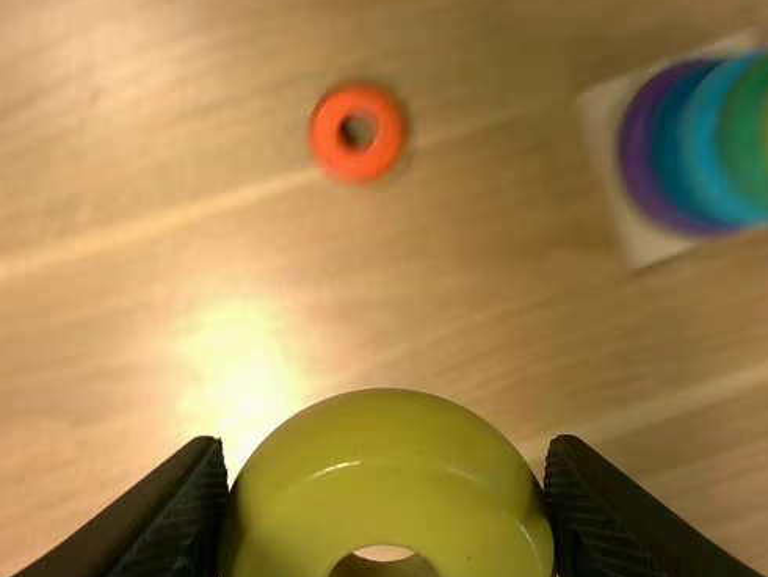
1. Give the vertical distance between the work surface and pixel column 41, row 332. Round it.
roughly 0 in
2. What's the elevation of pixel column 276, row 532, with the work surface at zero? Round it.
roughly 9 in
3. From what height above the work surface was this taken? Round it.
roughly 12 in
